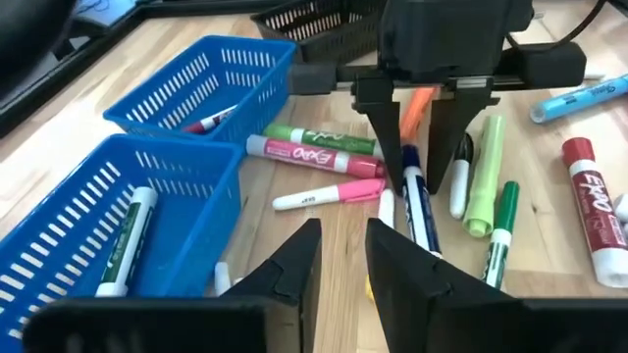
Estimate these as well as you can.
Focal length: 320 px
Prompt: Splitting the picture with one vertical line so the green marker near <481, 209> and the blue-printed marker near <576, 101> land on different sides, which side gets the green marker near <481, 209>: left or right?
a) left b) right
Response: a) left

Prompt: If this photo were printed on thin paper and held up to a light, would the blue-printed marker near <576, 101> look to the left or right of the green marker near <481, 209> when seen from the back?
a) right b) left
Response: b) left

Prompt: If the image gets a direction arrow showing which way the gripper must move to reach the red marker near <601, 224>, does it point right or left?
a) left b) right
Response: b) right

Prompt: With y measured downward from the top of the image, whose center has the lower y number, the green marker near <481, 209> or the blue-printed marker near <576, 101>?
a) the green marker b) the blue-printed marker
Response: b) the blue-printed marker

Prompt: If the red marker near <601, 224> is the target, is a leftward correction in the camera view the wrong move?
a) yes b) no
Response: a) yes

